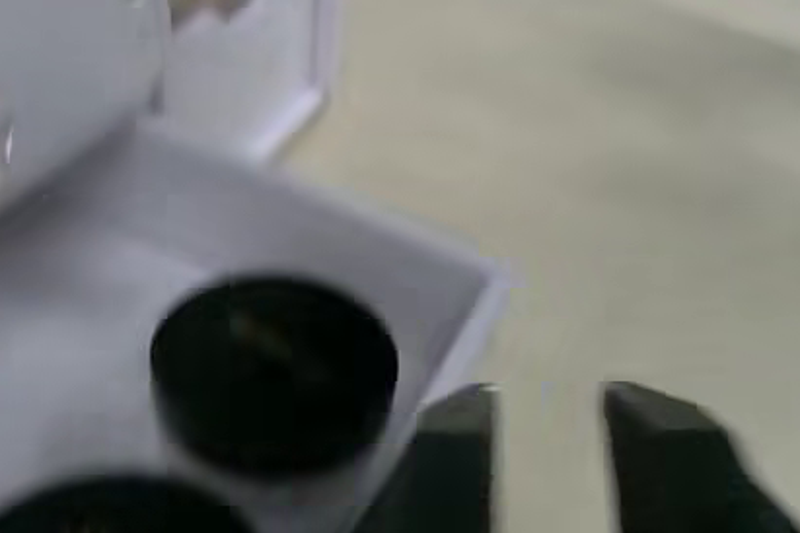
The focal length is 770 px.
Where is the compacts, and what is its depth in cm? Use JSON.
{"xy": [273, 370], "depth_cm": 16.0}
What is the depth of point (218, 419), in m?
0.149
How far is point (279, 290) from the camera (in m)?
0.166
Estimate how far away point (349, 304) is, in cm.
16.7
